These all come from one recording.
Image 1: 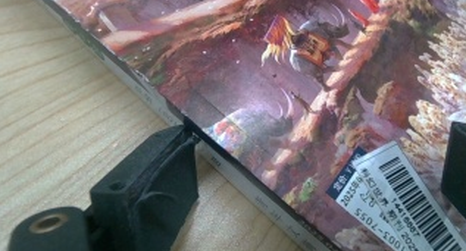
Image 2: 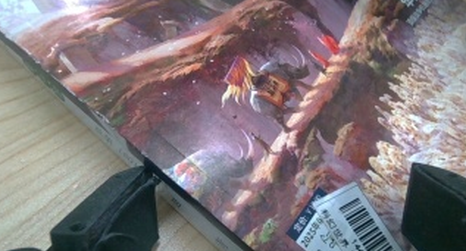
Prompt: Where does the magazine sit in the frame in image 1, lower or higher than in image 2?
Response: higher

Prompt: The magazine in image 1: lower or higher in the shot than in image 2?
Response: higher

